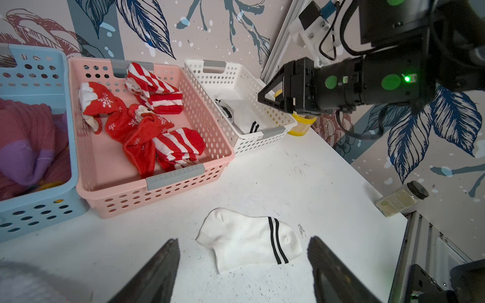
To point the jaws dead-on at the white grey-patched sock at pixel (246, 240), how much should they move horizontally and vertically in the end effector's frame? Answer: 0.9 centimeters to the right, then 18.1 centimeters down
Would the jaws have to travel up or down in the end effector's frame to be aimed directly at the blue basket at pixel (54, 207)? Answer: down
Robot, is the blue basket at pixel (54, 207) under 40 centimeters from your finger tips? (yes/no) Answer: yes
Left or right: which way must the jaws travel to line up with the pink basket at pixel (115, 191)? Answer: left
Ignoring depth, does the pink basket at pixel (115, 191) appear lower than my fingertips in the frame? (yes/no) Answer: no
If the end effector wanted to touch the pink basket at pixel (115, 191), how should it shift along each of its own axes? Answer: 14.6 centimeters to the left, then 4.2 centimeters down, then 9.2 centimeters forward
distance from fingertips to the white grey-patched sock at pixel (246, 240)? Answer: 22.6 centimeters
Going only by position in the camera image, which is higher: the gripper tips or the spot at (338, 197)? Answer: the spot at (338, 197)
